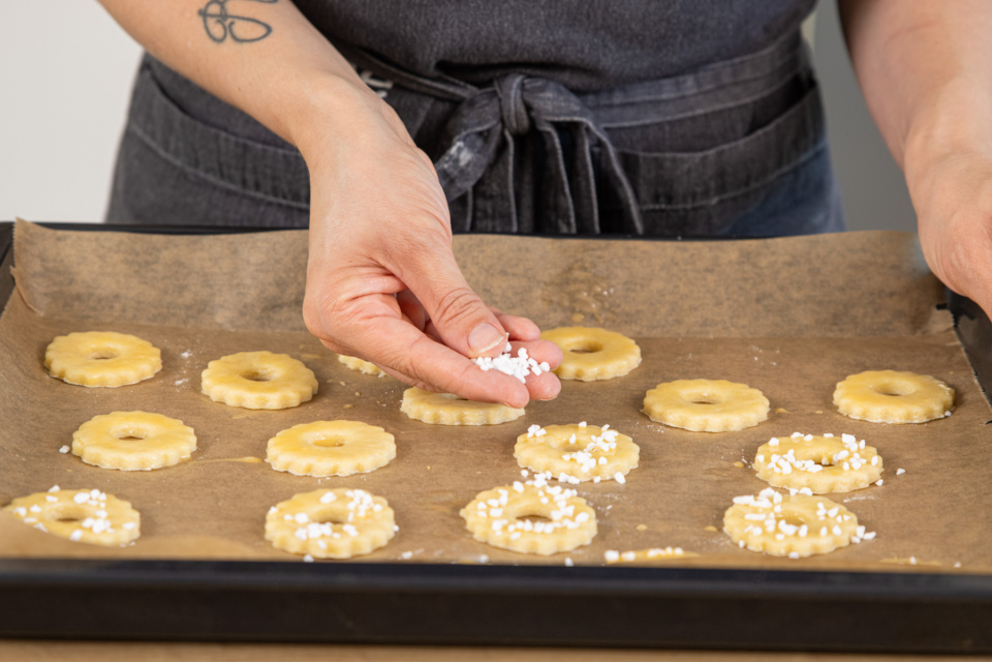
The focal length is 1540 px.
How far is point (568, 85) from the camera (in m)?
0.844
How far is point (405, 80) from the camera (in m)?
0.840
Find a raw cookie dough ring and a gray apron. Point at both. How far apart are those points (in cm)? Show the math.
Raw cookie dough ring: pixel (789, 524), depth ≈ 62.0 cm
Gray apron: pixel (521, 153), depth ≈ 84.8 cm
Offset across the image ≈ 20.4 cm
Depth offset = 84.8 - 62.0 = 22.8 cm
Total distance = sqrt(offset across the image^2 + depth offset^2) = sqrt(20.4^2 + 22.8^2) = 30.6 cm
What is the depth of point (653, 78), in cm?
85.9
